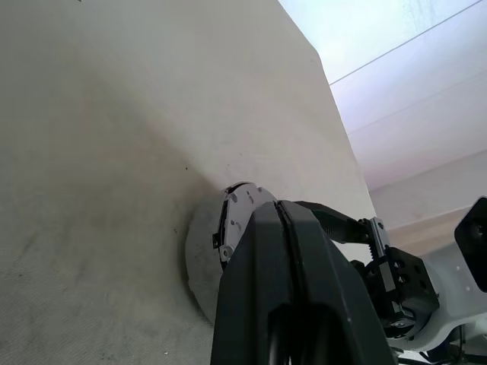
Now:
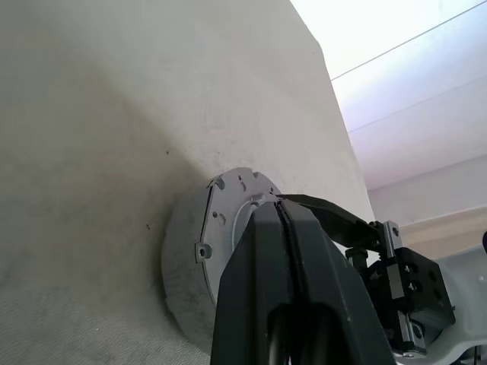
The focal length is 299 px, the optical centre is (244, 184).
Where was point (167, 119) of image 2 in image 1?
[184, 140]
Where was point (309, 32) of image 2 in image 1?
[306, 41]
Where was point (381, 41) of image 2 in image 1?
[377, 45]
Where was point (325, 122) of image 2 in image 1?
[325, 127]
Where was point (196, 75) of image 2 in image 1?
[206, 98]
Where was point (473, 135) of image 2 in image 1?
[473, 131]
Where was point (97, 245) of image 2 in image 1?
[138, 246]
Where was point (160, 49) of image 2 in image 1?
[175, 80]
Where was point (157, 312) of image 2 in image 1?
[186, 299]
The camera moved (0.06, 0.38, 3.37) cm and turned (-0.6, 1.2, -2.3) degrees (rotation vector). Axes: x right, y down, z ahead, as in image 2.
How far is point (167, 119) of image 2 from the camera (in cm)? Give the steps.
In image 1: (184, 140)
Lens distortion: small
Without the rotation = (184, 140) rotated by (0.6, -1.2, 2.3) degrees = (179, 134)
Disparity in y = 134 - 119 = 15 px
Pixels from centre = 134 - 184 = -50 px
Depth = (focal length * move down - pixels from centre * move ahead) / disparity = (299 * 0.38 - (-50) * 3.37) / 15 = (113.62 - (-168.5)) / 15 = 282.12 / 15 = 18.8 cm
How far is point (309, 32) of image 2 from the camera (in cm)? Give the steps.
In image 1: (306, 41)
Lens distortion: small
Without the rotation = (306, 41) rotated by (0.6, -1.2, 2.3) degrees = (306, 40)
Disparity in y = 40 - 32 = 8 px, too small to triangulate
Depth ≈ 69.7 cm
